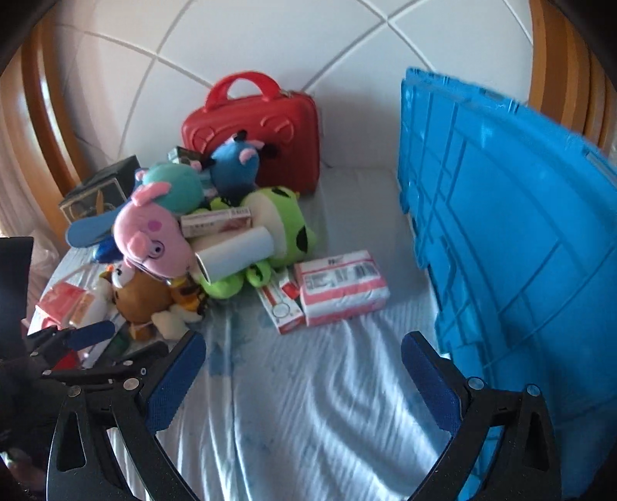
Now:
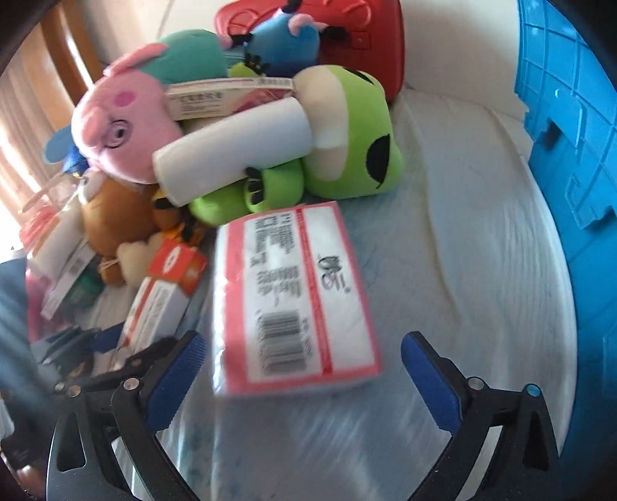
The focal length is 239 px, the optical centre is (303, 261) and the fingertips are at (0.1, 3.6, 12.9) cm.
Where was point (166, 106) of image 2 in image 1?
[180, 229]
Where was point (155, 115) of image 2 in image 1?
[175, 236]
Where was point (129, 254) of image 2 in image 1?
[162, 322]
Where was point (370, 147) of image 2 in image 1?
[297, 236]
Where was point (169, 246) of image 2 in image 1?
[190, 313]
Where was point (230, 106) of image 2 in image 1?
[217, 228]
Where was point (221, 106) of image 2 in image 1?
[212, 229]
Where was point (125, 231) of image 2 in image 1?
[154, 305]
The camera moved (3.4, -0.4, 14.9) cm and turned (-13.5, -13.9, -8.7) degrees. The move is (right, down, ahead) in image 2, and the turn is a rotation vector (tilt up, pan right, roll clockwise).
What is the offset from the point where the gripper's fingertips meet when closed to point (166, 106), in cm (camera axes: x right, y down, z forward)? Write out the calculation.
Match in image 1: (180, 229)
Lens distortion: too large to triangulate
Depth ≈ 15.2 cm
Right of the camera ≈ -12.1 cm
Down from the camera ≈ -13.8 cm
From the fingertips = (right, down, depth) − fingertips = (-12.1, -13.8, 15.2) − (0.1, 3.6, 12.9) = (-12.2, -17.4, 2.3) cm
Between the fingers? no
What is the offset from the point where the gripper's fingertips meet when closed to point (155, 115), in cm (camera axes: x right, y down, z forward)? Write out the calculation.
Match in image 1: (175, 236)
Lens distortion: too large to triangulate
Depth ≈ 14.7 cm
Right of the camera ≈ -12.7 cm
Down from the camera ≈ -12.5 cm
From the fingertips = (right, down, depth) − fingertips = (-12.7, -12.5, 14.7) − (0.1, 3.6, 12.9) = (-12.8, -16.1, 1.8) cm
Between the fingers? no
